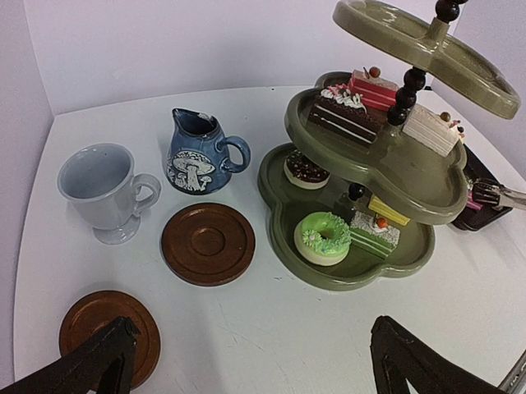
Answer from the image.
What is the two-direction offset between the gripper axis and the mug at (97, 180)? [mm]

left by 185 mm, down by 26 mm

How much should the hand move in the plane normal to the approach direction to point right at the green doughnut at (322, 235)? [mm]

right by 80 mm, down by 96 mm

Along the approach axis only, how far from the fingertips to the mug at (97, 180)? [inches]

approx. 8 in

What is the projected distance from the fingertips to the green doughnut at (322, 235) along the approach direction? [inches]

approx. 8 in

